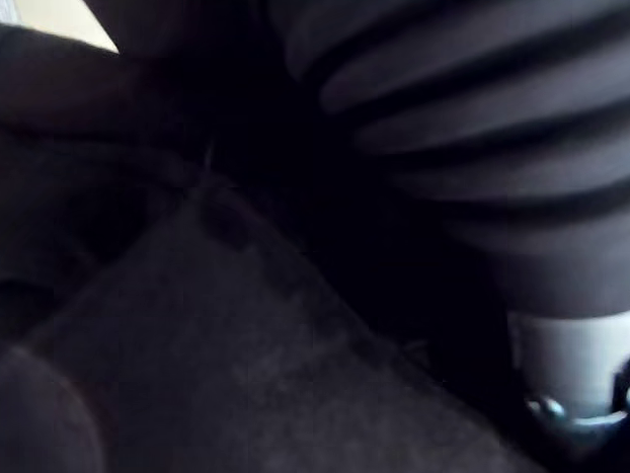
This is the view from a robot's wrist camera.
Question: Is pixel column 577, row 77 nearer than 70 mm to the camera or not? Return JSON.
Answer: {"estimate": true}

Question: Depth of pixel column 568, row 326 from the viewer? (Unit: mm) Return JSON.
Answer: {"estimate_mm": 47}

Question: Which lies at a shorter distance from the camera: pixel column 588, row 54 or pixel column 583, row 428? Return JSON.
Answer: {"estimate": "pixel column 588, row 54"}

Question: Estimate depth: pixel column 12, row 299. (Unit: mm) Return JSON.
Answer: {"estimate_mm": 52}

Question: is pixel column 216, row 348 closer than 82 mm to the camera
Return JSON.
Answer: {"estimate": true}

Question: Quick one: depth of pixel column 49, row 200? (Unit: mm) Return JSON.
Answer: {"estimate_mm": 62}

